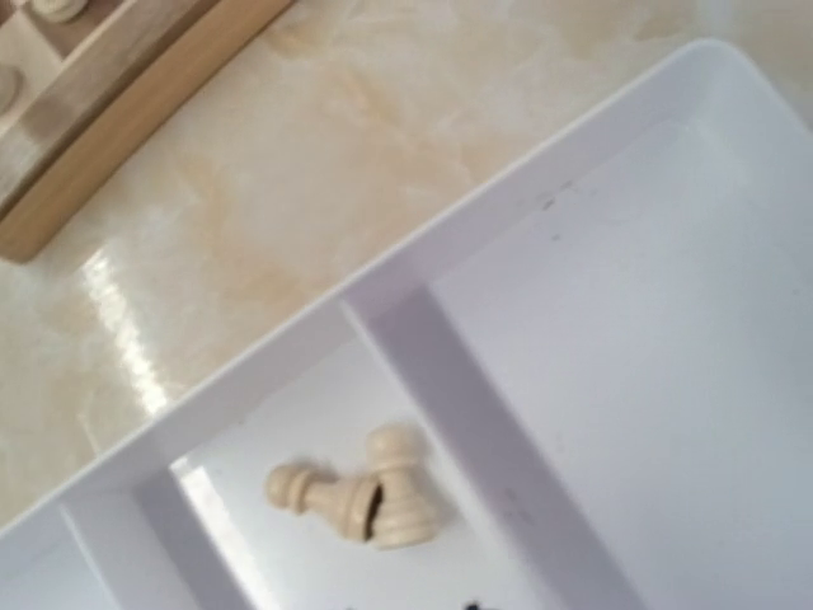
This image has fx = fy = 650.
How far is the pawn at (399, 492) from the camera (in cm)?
15.3
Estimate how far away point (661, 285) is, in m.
0.158
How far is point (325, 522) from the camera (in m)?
0.157
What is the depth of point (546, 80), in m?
0.172
